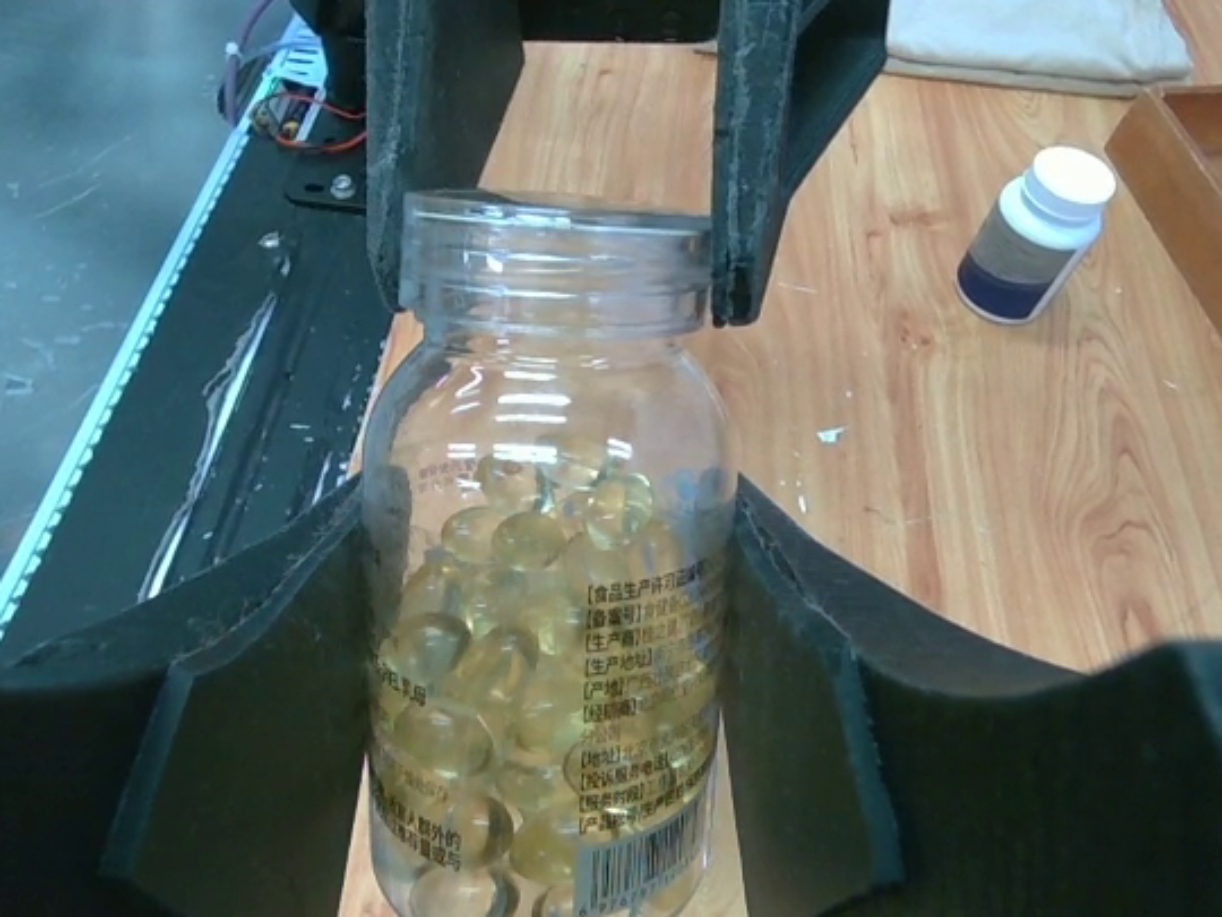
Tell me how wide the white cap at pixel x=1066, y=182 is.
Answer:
Roughly 3.7 cm
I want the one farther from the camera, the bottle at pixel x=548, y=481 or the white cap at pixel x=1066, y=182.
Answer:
The white cap
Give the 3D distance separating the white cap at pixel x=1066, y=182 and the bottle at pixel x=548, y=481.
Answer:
Roughly 40.5 cm
